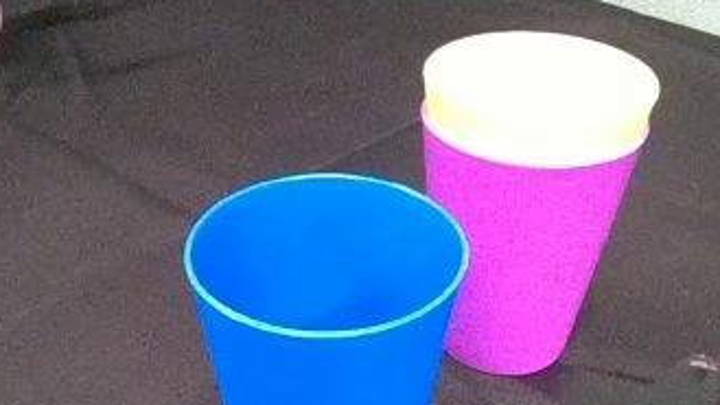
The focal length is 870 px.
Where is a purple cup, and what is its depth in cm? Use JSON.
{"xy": [530, 263], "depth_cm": 24.3}
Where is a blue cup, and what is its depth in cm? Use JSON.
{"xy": [324, 364], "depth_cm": 17.4}
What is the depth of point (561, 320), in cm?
26.7
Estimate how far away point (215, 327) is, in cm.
18.2
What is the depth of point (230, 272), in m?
0.215
